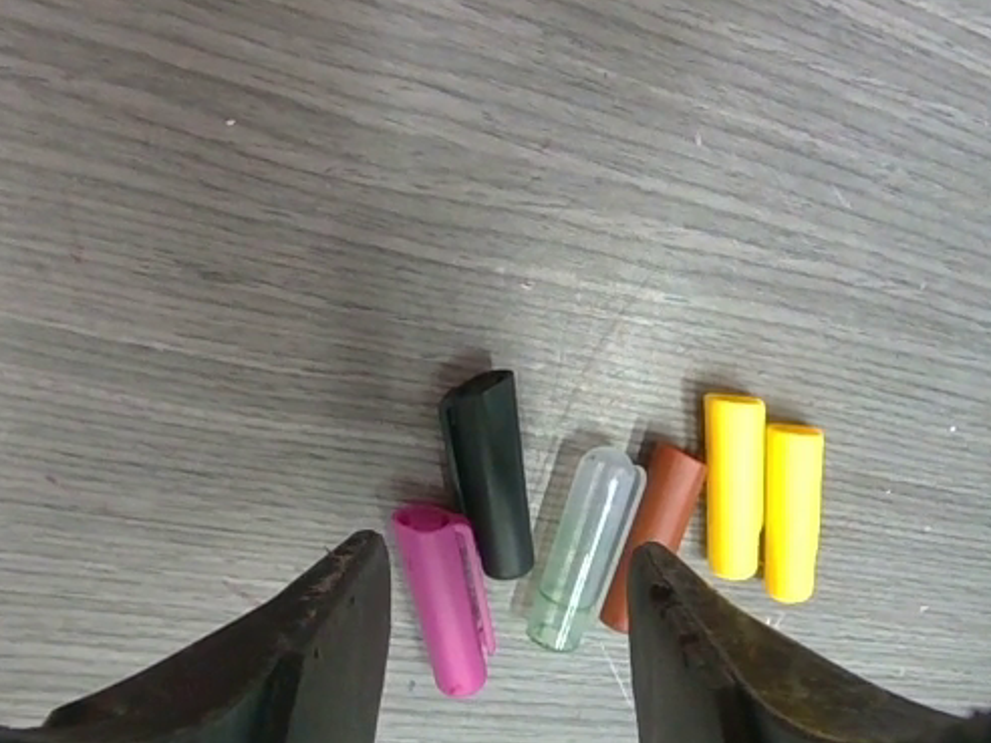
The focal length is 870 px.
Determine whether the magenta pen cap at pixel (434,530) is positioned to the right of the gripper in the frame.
no

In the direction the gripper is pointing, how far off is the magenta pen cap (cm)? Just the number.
1.3

